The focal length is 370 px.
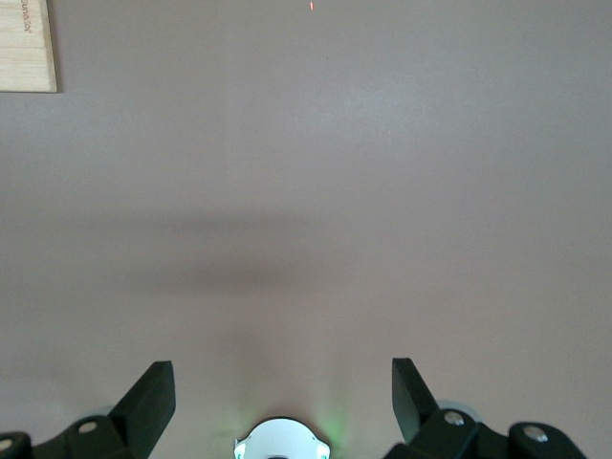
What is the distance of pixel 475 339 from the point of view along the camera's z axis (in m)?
0.69

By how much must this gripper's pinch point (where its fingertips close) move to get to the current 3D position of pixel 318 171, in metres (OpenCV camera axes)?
(0.028, -0.160, 0.462)

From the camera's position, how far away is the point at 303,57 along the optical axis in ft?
1.92

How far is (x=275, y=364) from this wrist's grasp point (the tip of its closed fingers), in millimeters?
580

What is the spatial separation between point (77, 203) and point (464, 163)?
67.0cm

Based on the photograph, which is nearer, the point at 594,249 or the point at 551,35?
the point at 551,35

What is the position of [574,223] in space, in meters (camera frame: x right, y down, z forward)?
(0.461, -0.013, 0.636)

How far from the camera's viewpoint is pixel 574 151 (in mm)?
610

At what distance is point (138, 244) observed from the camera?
65.9 cm

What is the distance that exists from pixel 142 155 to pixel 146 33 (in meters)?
0.19

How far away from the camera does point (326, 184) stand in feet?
2.07

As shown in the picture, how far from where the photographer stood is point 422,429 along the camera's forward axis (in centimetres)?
10.4

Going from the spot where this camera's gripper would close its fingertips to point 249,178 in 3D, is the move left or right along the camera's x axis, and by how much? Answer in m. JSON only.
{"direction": "left", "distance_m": 0.090}

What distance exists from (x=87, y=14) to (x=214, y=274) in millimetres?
466

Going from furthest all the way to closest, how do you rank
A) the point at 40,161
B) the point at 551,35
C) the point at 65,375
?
the point at 65,375, the point at 40,161, the point at 551,35

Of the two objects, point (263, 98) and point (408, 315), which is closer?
point (263, 98)

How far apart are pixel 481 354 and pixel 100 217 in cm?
74.0

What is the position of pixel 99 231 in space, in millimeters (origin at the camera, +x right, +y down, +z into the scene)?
(-372, 2, 655)

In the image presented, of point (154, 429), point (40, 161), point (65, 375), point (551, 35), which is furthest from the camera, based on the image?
point (65, 375)

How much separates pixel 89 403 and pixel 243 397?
12.25 inches

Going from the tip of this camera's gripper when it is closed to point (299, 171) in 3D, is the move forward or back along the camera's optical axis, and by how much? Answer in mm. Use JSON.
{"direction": "forward", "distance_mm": 462}

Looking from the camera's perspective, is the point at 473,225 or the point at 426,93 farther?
the point at 473,225

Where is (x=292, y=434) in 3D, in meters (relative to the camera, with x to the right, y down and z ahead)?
(-0.031, 0.390, 0.703)

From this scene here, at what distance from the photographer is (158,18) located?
0.58 m

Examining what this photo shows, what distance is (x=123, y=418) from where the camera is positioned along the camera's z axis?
11.4 cm

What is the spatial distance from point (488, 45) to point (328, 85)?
0.26m

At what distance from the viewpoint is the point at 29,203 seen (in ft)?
2.12
